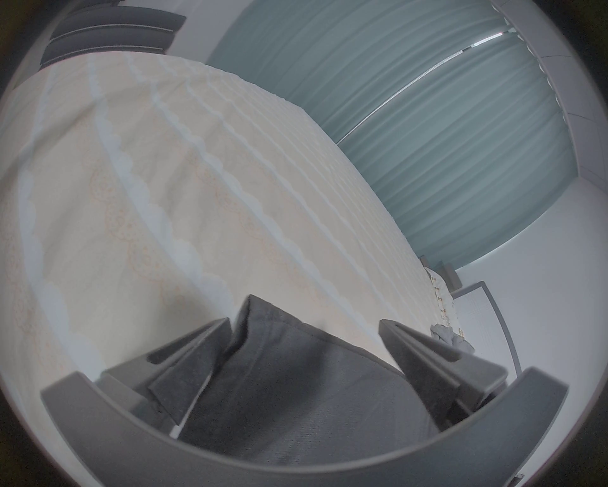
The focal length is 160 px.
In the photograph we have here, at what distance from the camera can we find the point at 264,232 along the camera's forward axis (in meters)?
0.138

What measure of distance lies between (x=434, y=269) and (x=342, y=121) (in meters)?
1.705

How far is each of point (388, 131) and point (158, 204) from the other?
4.539 feet

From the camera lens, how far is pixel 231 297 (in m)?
0.092

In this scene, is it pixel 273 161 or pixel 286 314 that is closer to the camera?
pixel 286 314

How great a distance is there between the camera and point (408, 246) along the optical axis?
0.982 m

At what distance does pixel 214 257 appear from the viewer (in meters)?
0.096

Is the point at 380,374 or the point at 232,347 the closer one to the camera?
the point at 232,347

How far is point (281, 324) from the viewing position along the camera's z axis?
3.81 inches

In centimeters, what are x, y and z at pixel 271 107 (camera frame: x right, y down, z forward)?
(-9.2, -40.1, 39.4)

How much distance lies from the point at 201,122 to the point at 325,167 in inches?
11.94

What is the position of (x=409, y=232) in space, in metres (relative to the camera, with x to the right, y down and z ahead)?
(0.953, -0.093, 1.319)

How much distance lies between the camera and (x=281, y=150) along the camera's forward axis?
0.255 meters

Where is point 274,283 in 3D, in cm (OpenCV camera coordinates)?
(-2.2, 3.0, 11.9)

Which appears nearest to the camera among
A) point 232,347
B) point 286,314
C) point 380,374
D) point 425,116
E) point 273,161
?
point 232,347

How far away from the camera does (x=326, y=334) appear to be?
120mm

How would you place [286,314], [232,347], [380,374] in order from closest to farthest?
1. [232,347]
2. [286,314]
3. [380,374]

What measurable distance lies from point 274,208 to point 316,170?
21.2cm

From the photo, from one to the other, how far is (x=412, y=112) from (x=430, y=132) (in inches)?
7.71

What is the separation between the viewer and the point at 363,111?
94.6cm

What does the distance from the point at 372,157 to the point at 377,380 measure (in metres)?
1.341

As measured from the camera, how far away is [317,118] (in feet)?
3.502

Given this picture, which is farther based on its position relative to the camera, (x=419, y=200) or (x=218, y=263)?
(x=419, y=200)
